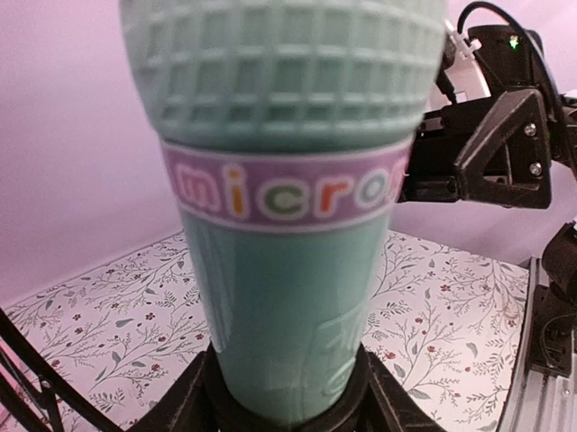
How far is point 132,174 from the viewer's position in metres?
0.618

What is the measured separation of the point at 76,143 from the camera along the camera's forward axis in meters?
0.507

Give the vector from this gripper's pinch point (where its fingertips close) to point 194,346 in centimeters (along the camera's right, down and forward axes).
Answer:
(-12.4, 13.1, 28.2)

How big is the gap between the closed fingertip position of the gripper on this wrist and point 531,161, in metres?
0.155

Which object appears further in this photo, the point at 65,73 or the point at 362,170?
the point at 65,73

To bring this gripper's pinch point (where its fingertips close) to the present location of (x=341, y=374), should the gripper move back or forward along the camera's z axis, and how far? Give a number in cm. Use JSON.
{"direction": "back", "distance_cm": 3.1}

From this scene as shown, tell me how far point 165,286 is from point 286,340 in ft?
1.685

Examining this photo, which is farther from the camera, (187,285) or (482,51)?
(187,285)

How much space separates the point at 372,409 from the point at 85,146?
0.655 metres

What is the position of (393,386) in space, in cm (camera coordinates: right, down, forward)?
(2.8, 4.6, 6.9)

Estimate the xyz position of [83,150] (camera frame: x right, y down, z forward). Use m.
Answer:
(-0.410, -0.124, 0.523)

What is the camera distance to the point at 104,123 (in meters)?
0.544

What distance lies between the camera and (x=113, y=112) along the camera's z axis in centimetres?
55.3

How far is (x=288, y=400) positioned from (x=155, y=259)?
1.969ft

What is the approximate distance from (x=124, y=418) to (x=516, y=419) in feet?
1.425

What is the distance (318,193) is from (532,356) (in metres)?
0.437

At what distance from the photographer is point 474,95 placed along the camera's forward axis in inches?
6.87

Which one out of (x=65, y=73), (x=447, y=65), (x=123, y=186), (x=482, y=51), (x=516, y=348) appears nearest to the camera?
(x=447, y=65)

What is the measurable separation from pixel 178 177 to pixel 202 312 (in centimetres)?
44.3

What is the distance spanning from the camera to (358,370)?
0.079m

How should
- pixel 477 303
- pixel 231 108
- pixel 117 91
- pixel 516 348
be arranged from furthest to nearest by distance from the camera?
pixel 117 91 > pixel 477 303 > pixel 516 348 > pixel 231 108

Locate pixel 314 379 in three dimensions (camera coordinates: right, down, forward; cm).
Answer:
(0.6, 3.5, 5.8)

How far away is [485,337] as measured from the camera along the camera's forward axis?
1.109 feet

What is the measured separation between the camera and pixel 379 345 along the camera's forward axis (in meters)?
0.360

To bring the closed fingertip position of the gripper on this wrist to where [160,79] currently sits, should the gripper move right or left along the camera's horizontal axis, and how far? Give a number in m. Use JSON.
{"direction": "left", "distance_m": 0.018}

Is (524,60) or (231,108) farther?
(524,60)

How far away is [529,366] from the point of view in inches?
10.62
